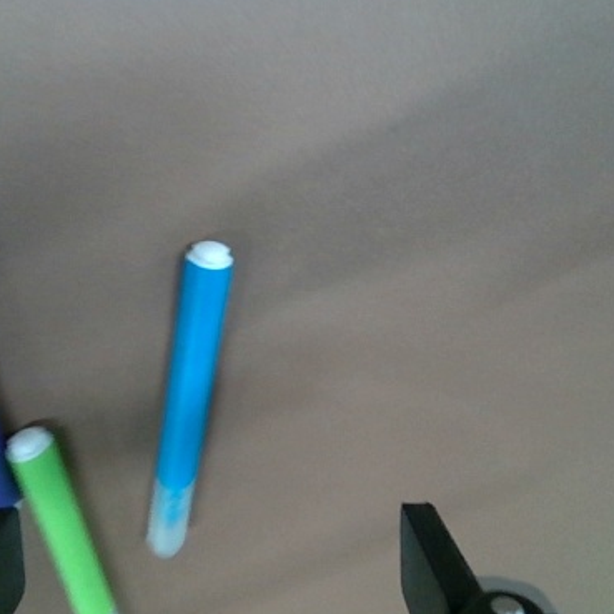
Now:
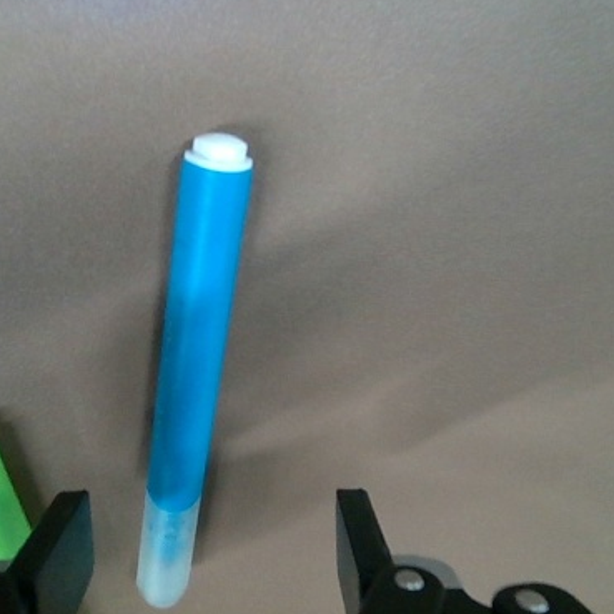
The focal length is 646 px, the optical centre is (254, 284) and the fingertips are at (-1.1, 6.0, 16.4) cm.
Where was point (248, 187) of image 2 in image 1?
[229, 276]
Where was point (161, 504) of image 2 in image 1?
[166, 486]
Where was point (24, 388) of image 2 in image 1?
[76, 402]
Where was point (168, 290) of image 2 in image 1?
[174, 342]
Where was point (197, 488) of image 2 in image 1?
[192, 474]
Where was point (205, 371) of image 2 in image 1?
[197, 402]
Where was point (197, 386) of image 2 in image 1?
[192, 411]
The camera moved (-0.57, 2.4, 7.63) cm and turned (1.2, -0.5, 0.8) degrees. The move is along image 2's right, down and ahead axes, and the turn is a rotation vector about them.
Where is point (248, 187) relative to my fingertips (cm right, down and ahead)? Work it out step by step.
Same point in image 1: (229, 276)
Lens distortion: small
With the camera's turn undone = (229, 276) rotated by (-1.2, 0.5, -0.8) degrees = (235, 290)
Shift in y = 290 - 187 = 103 px
Pixels from centre = 290 - 284 = 6 px
Depth = (focal length * move down - pixels from centre * move ahead) / shift = (646 * 2.4 - 6 * 7.63) / 103 = (1550.4 - 45.78) / 103 = 1504.62 / 103 = 14.6 cm
Right of the camera = (x - centre x) * depth / focal length = (248 - 254) * 14.6 / 646 = -0.1 cm
Down from the camera = (y - centre y) * depth / focal length = (187 - 284) * 14.6 / 646 = -2.2 cm
Offset = (right, down, depth) - fingertips = (-0.1, -2.2, 14.6) - (-1.1, 6.0, 16.4) = (1.0, -8.2, -1.8) cm
Is that point where the fingertips would close? no
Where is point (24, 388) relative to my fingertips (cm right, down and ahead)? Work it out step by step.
Same point in image 1: (76, 402)
Lens distortion: small
With the camera's turn undone = (76, 402) rotated by (-1.2, 0.5, -0.8) degrees = (83, 418)
Shift in x = 83 - 24 = 59 px
Pixels from centre = 83 - 254 = -171 px
Depth = (focal length * move right - pixels from centre * move ahead) / shift = (646 * (-0.57) - (-171) * 7.63) / 59 = (-368.22 - (-1304.73)) / 59 = 936.51 / 59 = 15.9 cm
Right of the camera = (x - centre x) * depth / focal length = (24 - 254) * 15.9 / 646 = -5.7 cm
Down from the camera = (y - centre y) * depth / focal length = (388 - 284) * 15.9 / 646 = 2.6 cm
Offset = (right, down, depth) - fingertips = (-5.7, 2.6, 15.9) - (-1.1, 6.0, 16.4) = (-4.6, -3.4, -0.5) cm
Is that point where the fingertips would close? no
